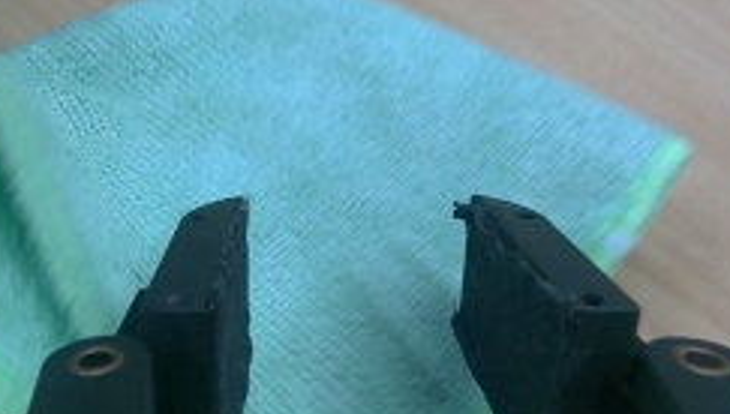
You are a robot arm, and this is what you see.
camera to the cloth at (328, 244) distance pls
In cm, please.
Looks like 14.5 cm.
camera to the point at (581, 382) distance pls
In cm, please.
Looks like 7.3 cm.
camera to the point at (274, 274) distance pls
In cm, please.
Looks like 13.7 cm.
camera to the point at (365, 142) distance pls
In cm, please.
Looks like 16.6 cm.
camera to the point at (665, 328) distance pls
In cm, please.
Looks like 14.5 cm.
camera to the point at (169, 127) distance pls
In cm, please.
Looks like 16.2 cm.
